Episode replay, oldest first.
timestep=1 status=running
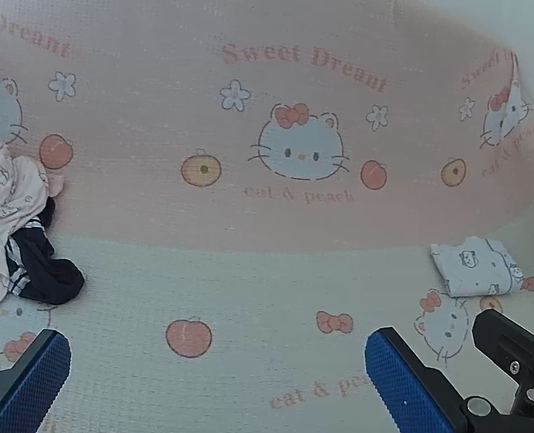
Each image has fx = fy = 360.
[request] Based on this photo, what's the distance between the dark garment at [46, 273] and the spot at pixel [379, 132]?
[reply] 64.0 centimetres
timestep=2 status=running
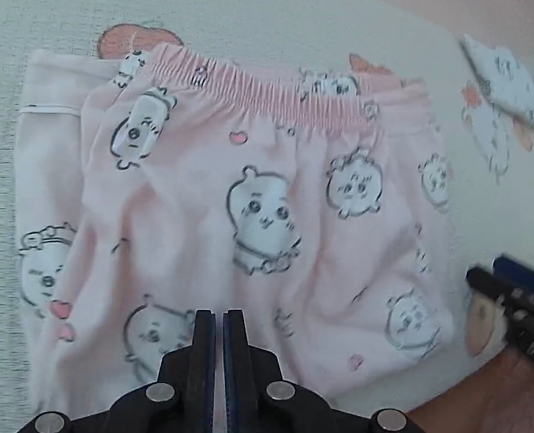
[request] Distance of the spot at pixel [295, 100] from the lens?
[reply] 17.9 centimetres
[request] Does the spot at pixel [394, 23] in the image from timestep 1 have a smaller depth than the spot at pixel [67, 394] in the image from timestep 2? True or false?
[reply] false
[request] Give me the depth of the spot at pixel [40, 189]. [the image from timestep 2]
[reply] 12.7 centimetres
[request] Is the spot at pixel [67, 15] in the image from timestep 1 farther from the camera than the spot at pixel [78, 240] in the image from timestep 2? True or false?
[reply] true
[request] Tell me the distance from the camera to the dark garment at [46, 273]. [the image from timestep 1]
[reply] 37.7 centimetres
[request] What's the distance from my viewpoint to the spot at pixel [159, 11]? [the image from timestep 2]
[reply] 20.2 centimetres
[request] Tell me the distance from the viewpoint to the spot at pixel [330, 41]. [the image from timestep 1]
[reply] 59.9 centimetres
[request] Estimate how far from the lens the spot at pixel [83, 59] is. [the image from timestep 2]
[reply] 16.4 centimetres
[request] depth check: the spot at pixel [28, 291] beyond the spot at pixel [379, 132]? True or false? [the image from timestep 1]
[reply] false
